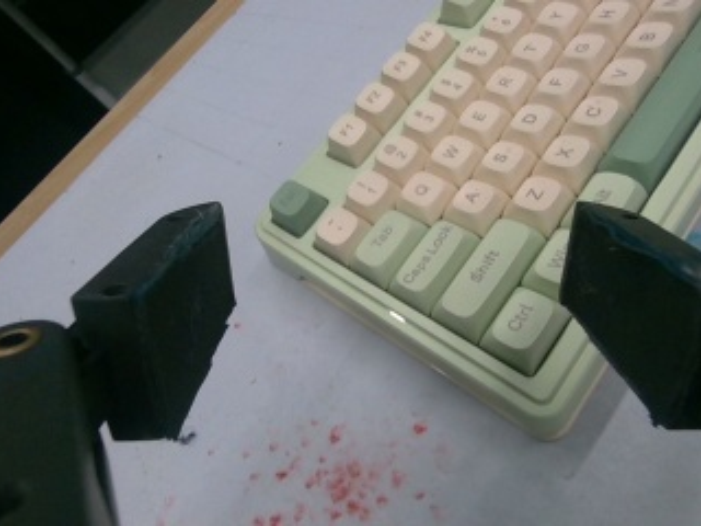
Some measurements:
The range from the camera to the keyboard near (522, 220) is 0.153 m.
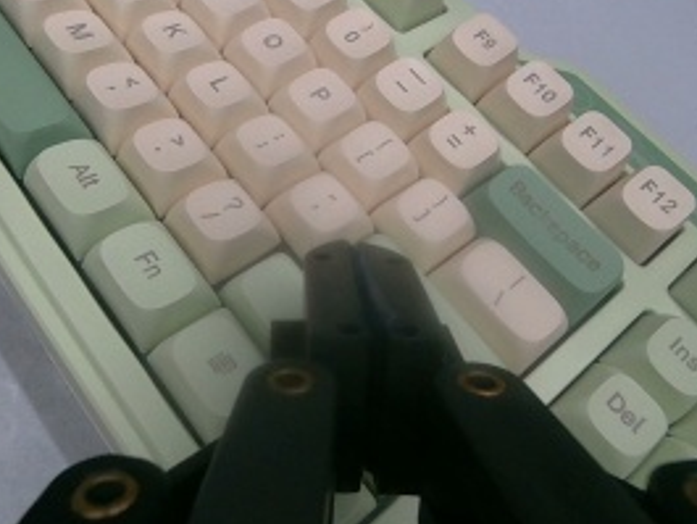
The range from the camera to the spot at pixel (495, 296) is 0.118 m.
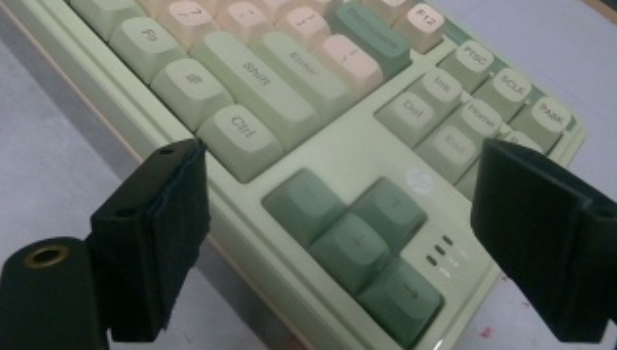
The range from the camera to the arrow keys near (354, 243) is 0.119 m.
